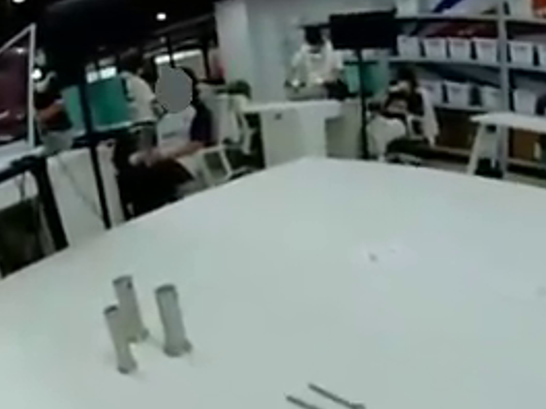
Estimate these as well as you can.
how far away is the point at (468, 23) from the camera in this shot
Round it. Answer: 481 centimeters or so.
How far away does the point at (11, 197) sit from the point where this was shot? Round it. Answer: The camera is 188 centimeters from the point at (11, 197).
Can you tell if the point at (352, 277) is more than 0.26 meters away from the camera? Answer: Yep.
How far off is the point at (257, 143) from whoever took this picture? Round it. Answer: Somewhere near 395 centimeters.
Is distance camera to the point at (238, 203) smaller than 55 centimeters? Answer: Nope.
